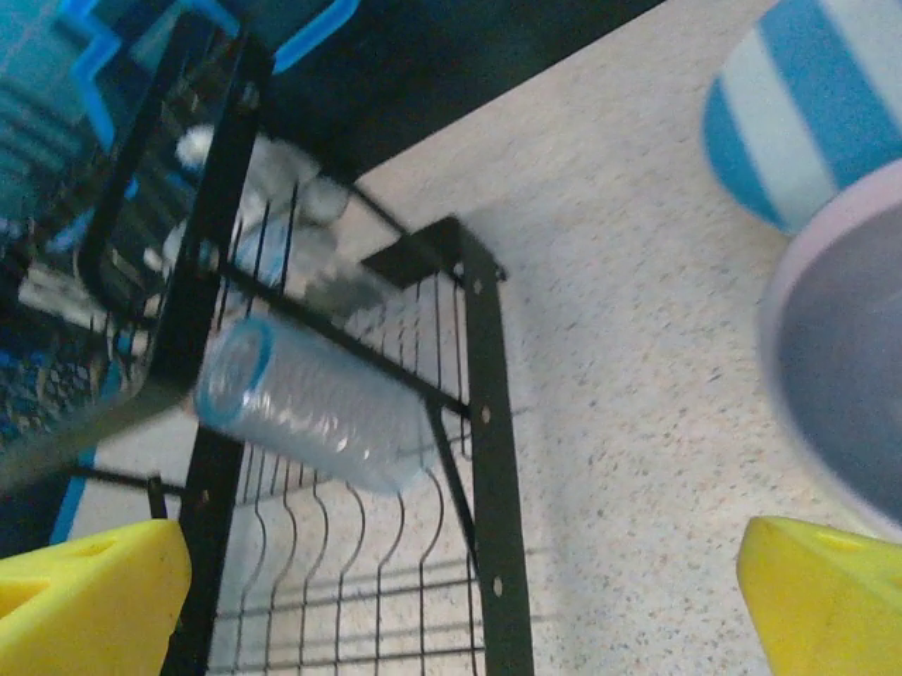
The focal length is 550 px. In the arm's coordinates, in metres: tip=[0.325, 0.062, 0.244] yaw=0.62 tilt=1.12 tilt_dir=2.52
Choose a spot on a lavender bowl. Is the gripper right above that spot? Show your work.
Lavender bowl: at (847, 366)
Where the gripper would land: (744, 635)
Offset right in the image ≈ 0.075 m
Offset up in the image ≈ 0.089 m
Image right, in the arm's axes = (cos(yaw), sin(yaw)) = (cos(0.62), sin(0.62)) = (0.814, 0.581)
Image up, in the arm's axes = (-sin(yaw), cos(yaw)) = (-0.581, 0.814)
Move = offset right * image right + offset up * image up = 0.075 * (0.814, 0.581) + 0.089 * (-0.581, 0.814) = (0.009, 0.116) m
New position = tip + move = (0.325, 0.062) + (0.009, 0.116) = (0.334, 0.178) m
Distance to move = sqrt(0.009^2 + 0.116^2) = 0.116 m
Lined up (within 0.02 m)? 0.116 >= 0.02, so no
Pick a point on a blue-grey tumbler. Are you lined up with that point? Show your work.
Blue-grey tumbler: at (310, 409)
Where the gripper would land: (744, 635)
Offset right in the image ≈ -0.173 m
Offset up in the image ≈ 0.114 m
Image right, in the arm's axes = (cos(yaw), sin(yaw)) = (cos(0.62), sin(0.62)) = (0.814, 0.581)
Image up, in the arm's axes = (-sin(yaw), cos(yaw)) = (-0.581, 0.814)
Move = offset right * image right + offset up * image up = -0.173 * (0.814, 0.581) + 0.114 * (-0.581, 0.814) = (-0.207, -0.008) m
New position = tip + move = (0.325, 0.062) + (-0.207, -0.008) = (0.118, 0.054) m
Distance to move = sqrt((-0.207)^2 + (-0.008)^2) = 0.207 m
Lined up (within 0.02 m)? 0.207 >= 0.02, so no
